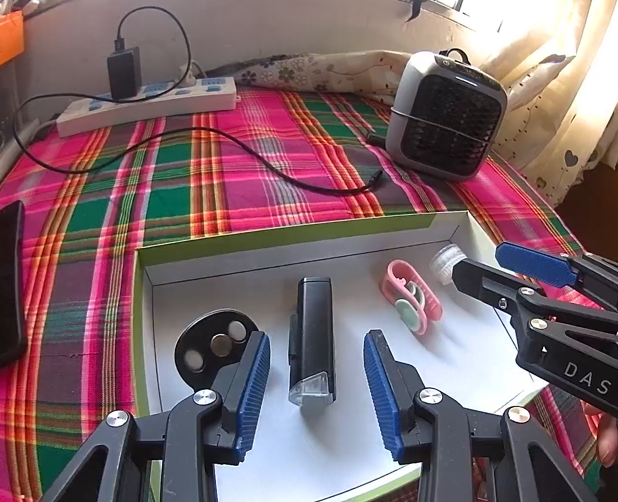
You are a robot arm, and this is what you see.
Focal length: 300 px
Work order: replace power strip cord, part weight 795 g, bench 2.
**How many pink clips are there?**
There is one pink clip.

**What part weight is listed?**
795 g

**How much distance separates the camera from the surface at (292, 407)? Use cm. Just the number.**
13.9

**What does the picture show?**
Black gripper jaws with blue pads reach over a shallow white box holding a few small items, on a table with a colorful plaid cloth.

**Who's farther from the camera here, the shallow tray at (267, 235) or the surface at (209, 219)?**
surface at (209, 219)

